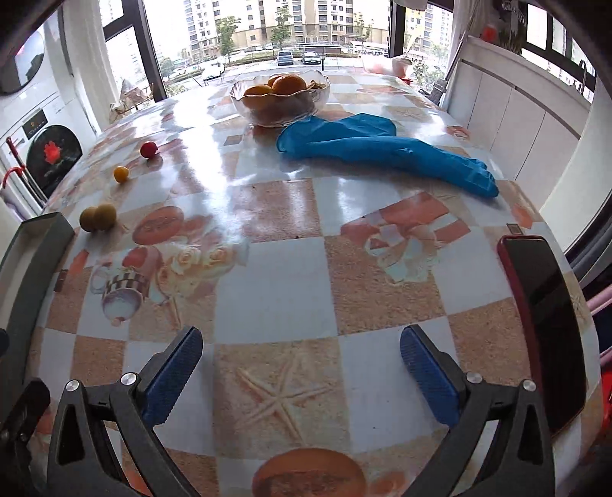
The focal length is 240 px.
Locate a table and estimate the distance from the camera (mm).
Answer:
[291, 291], 130 mm

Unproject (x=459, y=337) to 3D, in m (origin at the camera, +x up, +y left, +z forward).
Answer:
(-0.043, -0.092, 0.107)

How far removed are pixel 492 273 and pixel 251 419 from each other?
17.7cm

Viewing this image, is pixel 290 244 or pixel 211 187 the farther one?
pixel 211 187

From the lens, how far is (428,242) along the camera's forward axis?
143mm

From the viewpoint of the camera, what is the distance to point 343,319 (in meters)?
0.120

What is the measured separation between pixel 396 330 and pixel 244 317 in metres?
0.082

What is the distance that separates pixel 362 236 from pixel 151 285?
0.475ft

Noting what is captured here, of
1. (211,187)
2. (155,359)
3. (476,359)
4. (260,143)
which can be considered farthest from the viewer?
(260,143)

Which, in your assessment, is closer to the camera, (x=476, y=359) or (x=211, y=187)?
(x=476, y=359)

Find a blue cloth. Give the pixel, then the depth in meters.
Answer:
(386, 153), 0.177 meters

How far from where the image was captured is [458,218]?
154mm

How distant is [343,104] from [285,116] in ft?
0.402

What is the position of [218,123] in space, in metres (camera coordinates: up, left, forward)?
(0.192, 0.113, 0.272)

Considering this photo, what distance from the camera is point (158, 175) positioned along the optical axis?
0.696ft

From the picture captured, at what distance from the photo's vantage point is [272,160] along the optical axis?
7.97 inches

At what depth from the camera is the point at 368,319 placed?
119 mm

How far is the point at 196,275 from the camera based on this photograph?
5.47 inches

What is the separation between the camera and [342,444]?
8.4 centimetres

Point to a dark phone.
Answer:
[547, 317]
